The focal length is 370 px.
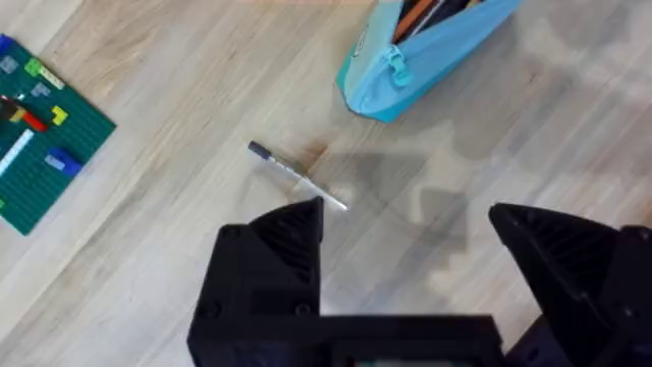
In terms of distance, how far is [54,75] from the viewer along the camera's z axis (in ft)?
1.364

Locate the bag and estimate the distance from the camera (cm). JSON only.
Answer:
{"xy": [428, 56], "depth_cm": 34.3}

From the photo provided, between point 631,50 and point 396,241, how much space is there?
324 mm

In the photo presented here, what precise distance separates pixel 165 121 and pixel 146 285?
0.594 ft

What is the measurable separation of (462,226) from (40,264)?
46.4 centimetres

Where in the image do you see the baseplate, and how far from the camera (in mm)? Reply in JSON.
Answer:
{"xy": [42, 143], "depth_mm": 411}

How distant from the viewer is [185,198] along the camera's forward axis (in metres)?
0.407

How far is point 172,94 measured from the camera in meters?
0.412

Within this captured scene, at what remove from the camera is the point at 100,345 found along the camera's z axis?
405 mm

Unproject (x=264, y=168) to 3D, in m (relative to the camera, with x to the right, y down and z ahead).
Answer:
(-0.064, -0.021, 0.406)

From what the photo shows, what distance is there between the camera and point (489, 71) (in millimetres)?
402

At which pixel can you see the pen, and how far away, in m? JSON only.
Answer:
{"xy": [294, 172], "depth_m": 0.402}

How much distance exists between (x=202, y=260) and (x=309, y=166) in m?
0.155

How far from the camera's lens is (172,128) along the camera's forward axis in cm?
41.1

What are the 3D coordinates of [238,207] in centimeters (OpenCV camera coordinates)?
(-9.2, 2.2, 40.5)

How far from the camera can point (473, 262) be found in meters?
0.396

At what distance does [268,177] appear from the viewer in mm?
405
